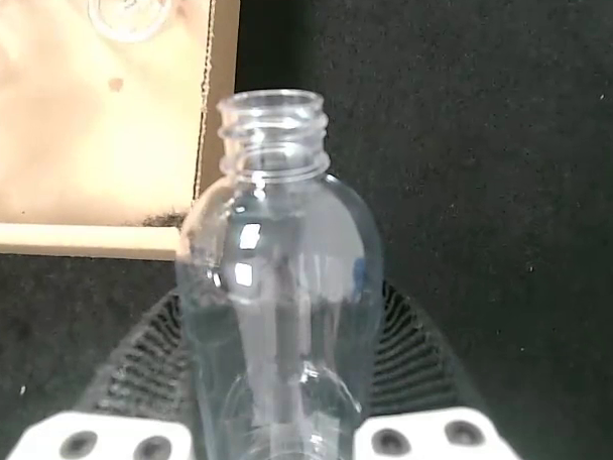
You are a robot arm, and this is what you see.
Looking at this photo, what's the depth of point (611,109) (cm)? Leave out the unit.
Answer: 18.4
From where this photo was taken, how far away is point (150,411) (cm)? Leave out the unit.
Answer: 10.5
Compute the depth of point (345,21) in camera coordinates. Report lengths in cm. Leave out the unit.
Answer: 19.7
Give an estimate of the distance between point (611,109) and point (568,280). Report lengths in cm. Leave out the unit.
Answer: 7.2
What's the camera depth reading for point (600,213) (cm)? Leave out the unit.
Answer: 17.9
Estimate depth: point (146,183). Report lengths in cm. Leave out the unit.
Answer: 18.5
